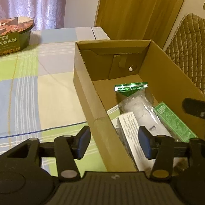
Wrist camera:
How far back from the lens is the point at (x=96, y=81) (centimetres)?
43.6

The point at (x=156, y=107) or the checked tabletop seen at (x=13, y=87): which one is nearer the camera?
point at (x=156, y=107)

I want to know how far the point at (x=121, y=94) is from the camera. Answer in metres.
0.363

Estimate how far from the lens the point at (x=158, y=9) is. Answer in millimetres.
679

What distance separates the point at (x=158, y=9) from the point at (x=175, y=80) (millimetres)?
561

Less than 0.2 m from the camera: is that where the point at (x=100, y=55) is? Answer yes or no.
no

